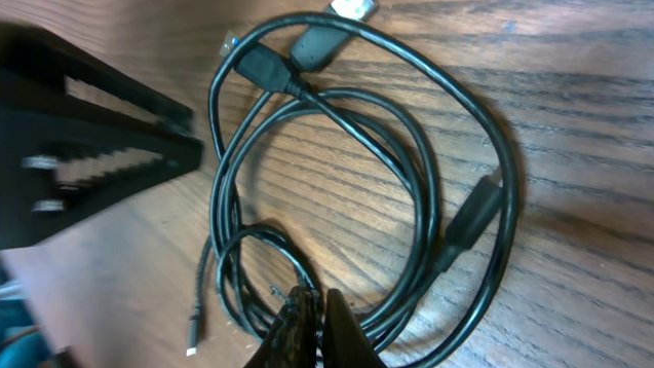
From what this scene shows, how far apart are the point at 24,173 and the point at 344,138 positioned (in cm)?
12.1

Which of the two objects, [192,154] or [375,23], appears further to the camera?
[192,154]

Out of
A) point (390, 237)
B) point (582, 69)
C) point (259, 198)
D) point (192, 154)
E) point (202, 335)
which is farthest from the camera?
point (202, 335)

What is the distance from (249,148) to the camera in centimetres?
16.7

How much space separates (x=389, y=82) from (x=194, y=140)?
9.7cm

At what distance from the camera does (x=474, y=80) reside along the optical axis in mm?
112

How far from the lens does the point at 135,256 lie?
289mm

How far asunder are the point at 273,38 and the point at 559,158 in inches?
5.13

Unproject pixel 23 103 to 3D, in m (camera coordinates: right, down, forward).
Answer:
(-0.099, -0.026, 0.107)

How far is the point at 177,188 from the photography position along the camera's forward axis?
233 mm

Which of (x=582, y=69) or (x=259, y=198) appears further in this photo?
(x=259, y=198)

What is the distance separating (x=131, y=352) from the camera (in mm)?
325

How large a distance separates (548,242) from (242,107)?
151 millimetres

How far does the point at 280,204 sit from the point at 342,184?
0.04 meters

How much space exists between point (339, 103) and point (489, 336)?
10.8 centimetres

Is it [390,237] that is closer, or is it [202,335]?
[390,237]

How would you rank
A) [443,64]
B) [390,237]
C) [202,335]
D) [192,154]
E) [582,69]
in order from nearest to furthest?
[582,69], [443,64], [390,237], [192,154], [202,335]

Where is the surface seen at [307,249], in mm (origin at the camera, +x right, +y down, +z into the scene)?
(-10, 33, 167)

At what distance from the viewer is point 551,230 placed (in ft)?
0.34

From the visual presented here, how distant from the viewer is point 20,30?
0.457ft

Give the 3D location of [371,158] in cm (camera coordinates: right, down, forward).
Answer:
(1.8, -1.0, 13.9)

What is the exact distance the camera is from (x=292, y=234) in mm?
172

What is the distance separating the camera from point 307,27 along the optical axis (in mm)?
143
